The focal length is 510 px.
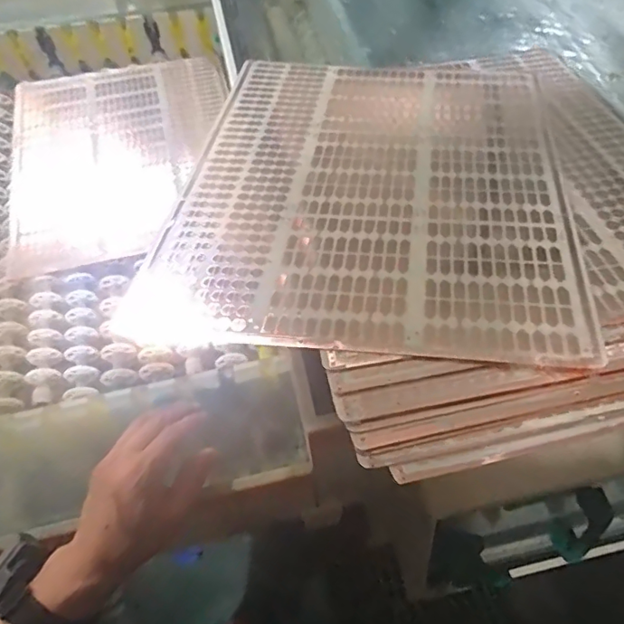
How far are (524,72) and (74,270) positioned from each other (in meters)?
0.60

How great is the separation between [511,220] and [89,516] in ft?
1.41

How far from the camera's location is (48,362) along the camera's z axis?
0.64 metres

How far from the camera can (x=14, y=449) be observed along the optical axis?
1.683ft

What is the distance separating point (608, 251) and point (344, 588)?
1259 millimetres

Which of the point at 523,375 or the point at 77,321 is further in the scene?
the point at 77,321

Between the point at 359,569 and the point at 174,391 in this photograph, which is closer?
the point at 174,391

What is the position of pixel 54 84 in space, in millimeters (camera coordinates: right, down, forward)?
(-418, -370, 855)

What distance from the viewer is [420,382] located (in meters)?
0.33

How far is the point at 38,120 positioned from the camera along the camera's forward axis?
0.83m

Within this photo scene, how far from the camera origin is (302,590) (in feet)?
4.48

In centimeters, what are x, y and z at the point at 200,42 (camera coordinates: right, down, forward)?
(-19.3, -46.7, 90.5)

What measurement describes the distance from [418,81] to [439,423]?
1.381 feet

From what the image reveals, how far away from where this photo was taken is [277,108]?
558mm

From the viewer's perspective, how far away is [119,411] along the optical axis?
0.53 m

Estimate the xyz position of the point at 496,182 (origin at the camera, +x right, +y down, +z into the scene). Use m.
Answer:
(0.163, -0.114, 0.446)

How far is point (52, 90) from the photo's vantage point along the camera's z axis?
853 mm

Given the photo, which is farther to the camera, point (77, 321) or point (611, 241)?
point (77, 321)

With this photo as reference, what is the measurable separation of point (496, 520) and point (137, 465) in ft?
1.80

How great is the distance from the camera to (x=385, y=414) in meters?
0.32

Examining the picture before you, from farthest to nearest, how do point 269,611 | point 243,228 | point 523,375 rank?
point 269,611, point 243,228, point 523,375

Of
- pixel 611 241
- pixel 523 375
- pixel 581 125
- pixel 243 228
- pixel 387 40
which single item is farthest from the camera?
pixel 387 40

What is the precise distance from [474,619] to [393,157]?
133.7cm
